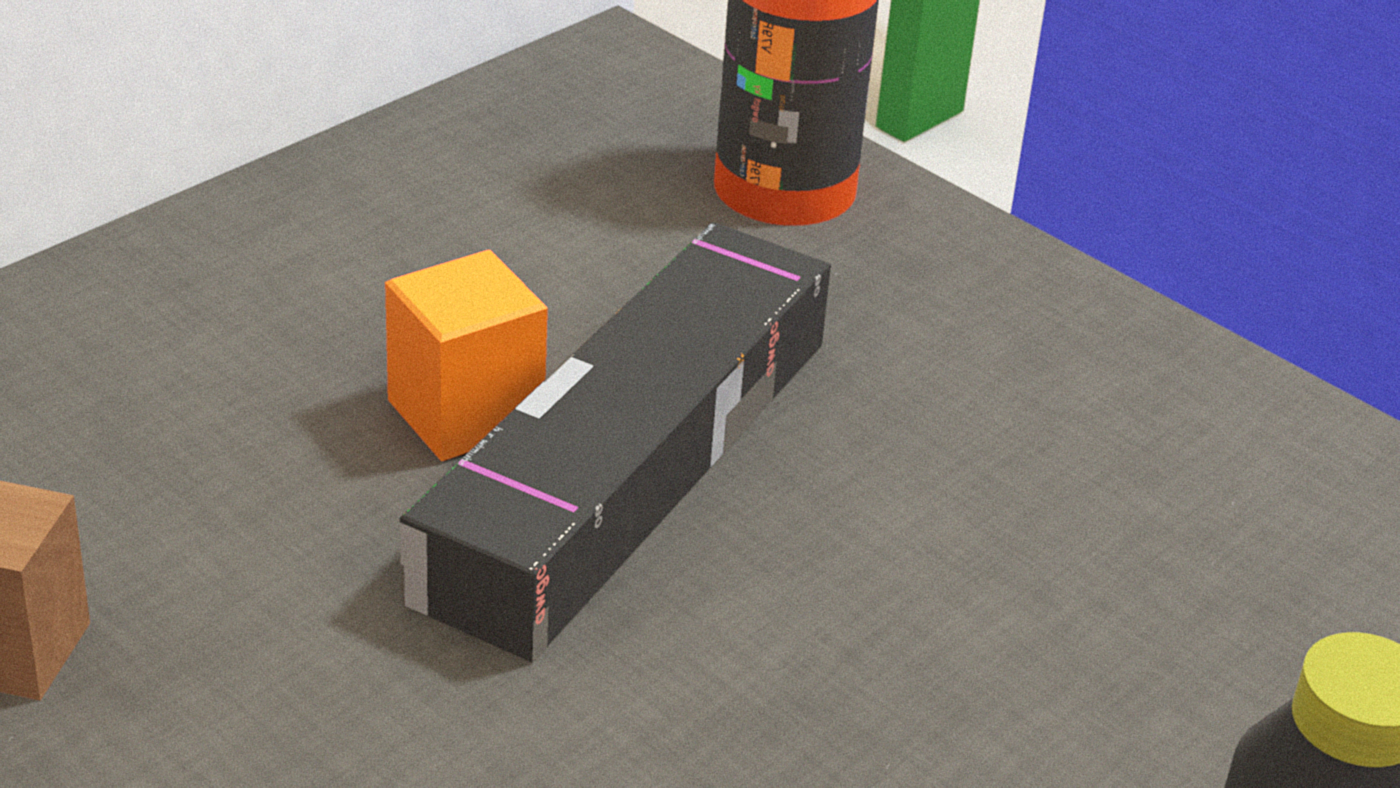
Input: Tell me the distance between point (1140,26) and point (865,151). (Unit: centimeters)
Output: They're about 37.5 cm apart.
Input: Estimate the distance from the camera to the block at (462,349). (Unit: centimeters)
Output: Depth: 73.3 cm.
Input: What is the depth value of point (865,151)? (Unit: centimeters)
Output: About 92.1 cm.
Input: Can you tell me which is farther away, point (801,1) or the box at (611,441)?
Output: My answer is point (801,1).
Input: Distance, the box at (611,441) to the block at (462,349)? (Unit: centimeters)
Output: 5.7 cm or so.
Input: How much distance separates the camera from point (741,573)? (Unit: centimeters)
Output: It's roughly 72.3 cm from the lens.
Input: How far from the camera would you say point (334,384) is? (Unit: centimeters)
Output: 78.5 cm from the camera.
